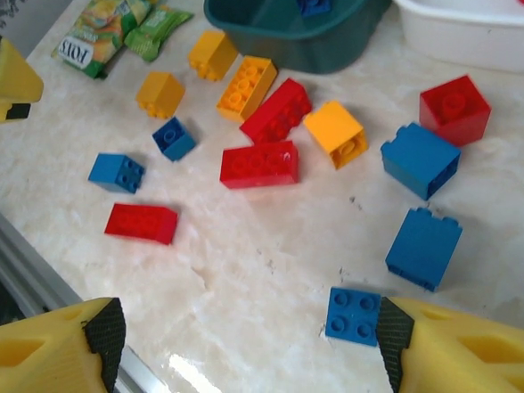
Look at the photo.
> which object is farther from the fingertips, the yellow brick at <333, 127> or the white plastic tray at <462, 13>? just the name please.
the white plastic tray
> Which is it in the photo: is the blue brick at <419, 157> to the left or to the right of the yellow brick at <333, 127>?
right
> vertically in the picture, does the blue brick at <419, 157> go down or up to reach the white plastic tray at <462, 13>?
up
